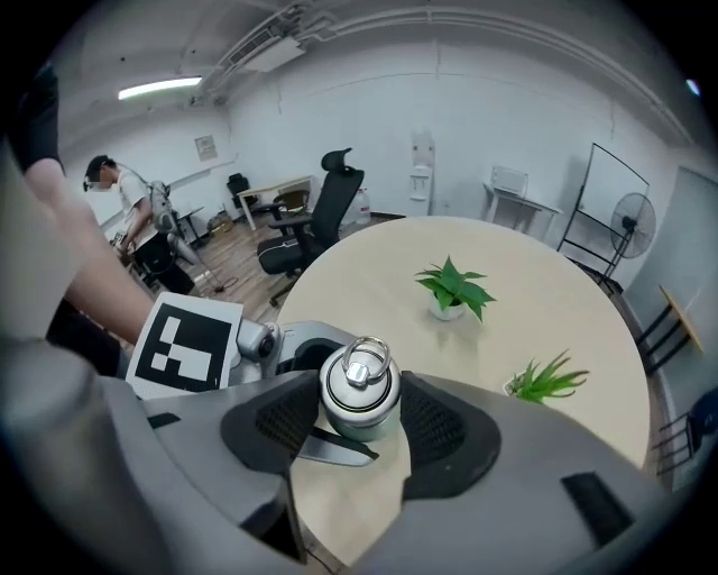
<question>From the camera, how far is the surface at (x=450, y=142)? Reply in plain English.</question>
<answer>The depth of the surface at (x=450, y=142) is 1539 mm.</answer>
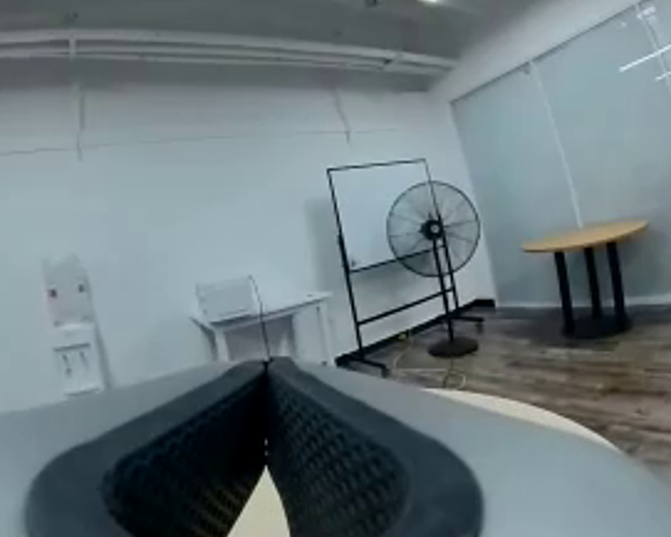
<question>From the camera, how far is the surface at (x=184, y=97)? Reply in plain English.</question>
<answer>The depth of the surface at (x=184, y=97) is 2614 mm.</answer>
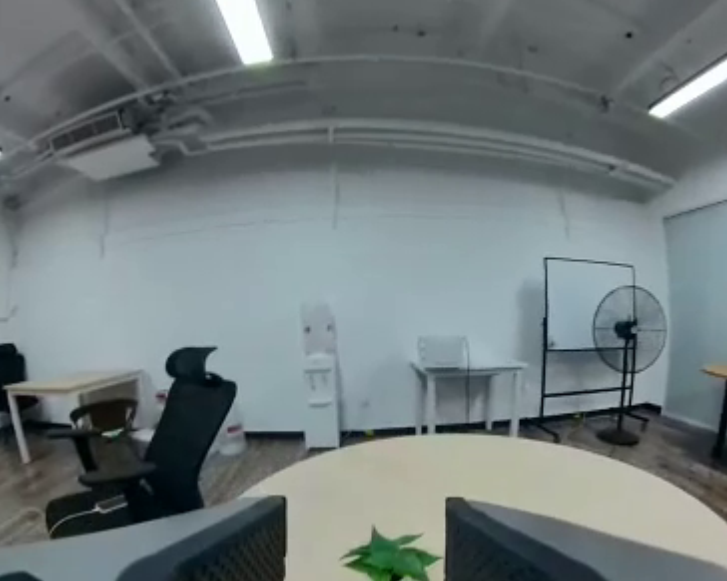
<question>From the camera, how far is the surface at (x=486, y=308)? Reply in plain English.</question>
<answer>The depth of the surface at (x=486, y=308) is 2742 mm.</answer>
